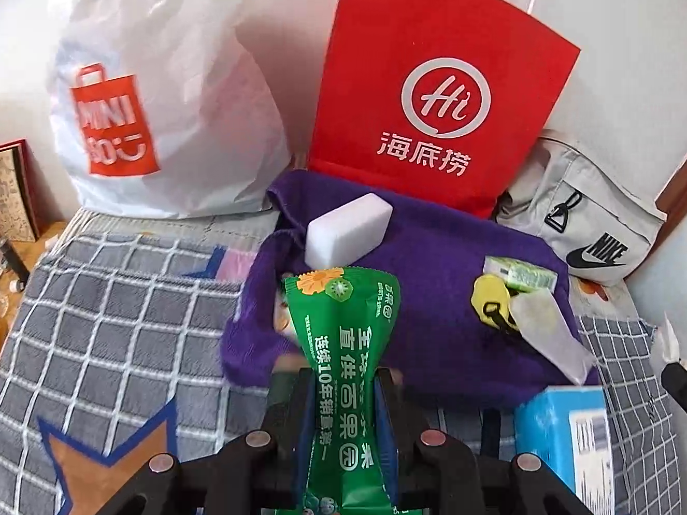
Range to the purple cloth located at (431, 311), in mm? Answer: Along the camera's viewing axis, the purple cloth located at (431, 311) is 290 millimeters out.
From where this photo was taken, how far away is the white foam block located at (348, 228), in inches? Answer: Along the camera's viewing axis, the white foam block located at (348, 228) is 10.2 inches out.
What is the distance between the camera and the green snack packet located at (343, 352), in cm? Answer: The distance between the lens and the green snack packet located at (343, 352) is 12.0 centimeters.
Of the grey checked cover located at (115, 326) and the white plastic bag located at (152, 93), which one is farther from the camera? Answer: Looking at the white plastic bag located at (152, 93) and the grey checked cover located at (115, 326), the one further back is the grey checked cover.
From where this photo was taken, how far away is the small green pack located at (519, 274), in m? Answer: The small green pack located at (519, 274) is at a depth of 0.291 meters.
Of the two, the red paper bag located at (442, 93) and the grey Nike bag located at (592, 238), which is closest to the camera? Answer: Between the grey Nike bag located at (592, 238) and the red paper bag located at (442, 93), the nearer to the camera turns out to be the red paper bag.
